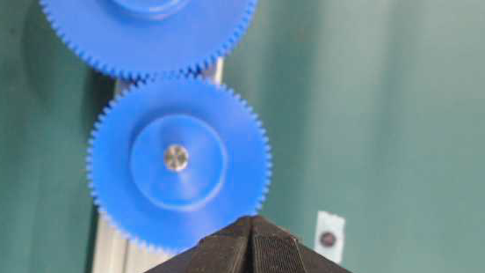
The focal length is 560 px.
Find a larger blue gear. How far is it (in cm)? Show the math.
Position in the image: (165, 209)
Opposite edges: (95, 200), (257, 117)
Size in pixels = sqrt((257 - 95)^2 + (200 - 117)^2) = 182 px
Physical size ≈ 9.7 cm
Distance from the camera = focal length * physical size / size in pixels = 560 * 9.7 / 182 = 29.8 cm
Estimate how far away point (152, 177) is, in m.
0.290
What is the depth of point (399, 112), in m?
0.373
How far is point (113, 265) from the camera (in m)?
0.335
